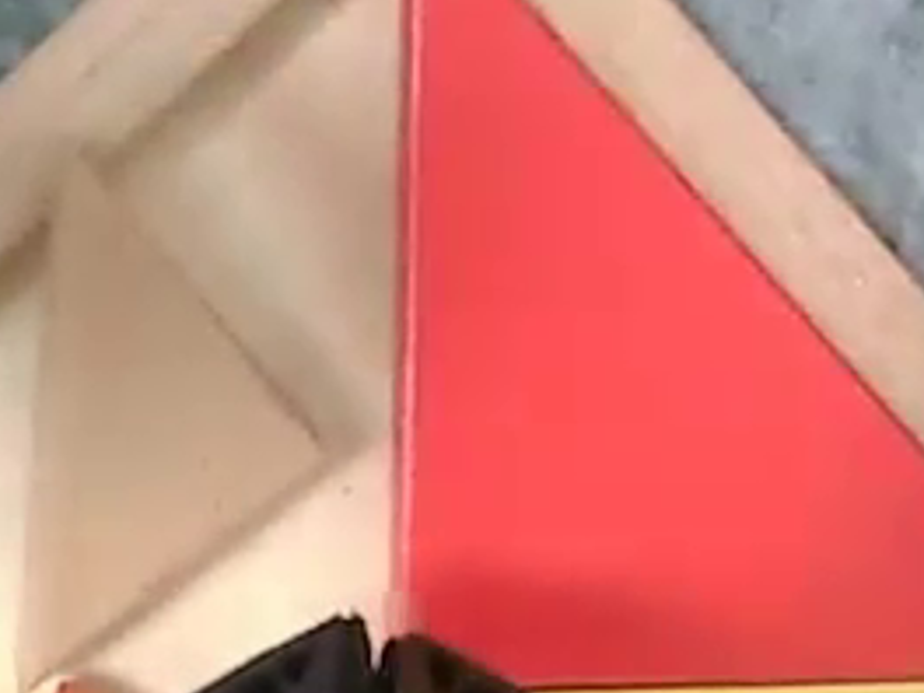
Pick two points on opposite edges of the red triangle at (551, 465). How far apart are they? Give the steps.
True size ≈ 4.4 cm
Edge pixels: (400, 600), (769, 273)
Size in pixels = √((769 - 400)² + (600 - 273)²) = 493 px
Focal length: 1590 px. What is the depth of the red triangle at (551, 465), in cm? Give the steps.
Distance = focal length · true size / size in pixels = 1590 · 4.4 / 493 = 14.2 cm
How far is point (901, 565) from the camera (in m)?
0.146
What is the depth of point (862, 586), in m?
0.145
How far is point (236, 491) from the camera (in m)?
0.141
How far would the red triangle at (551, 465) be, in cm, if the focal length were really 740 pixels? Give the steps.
Distance = focal length · true size / size in pixels = 740 · 4.4 / 493 = 6.6 cm
